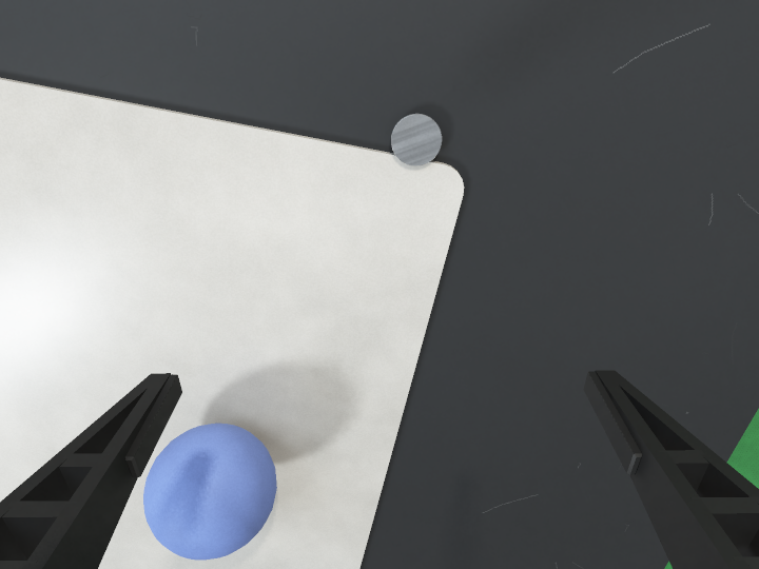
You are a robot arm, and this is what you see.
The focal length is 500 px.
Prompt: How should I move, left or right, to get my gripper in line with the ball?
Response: left

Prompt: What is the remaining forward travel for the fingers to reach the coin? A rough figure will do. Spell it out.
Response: nine centimetres

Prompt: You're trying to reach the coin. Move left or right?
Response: right

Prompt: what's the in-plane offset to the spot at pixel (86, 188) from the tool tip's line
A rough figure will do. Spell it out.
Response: left by eleven centimetres; up by two centimetres

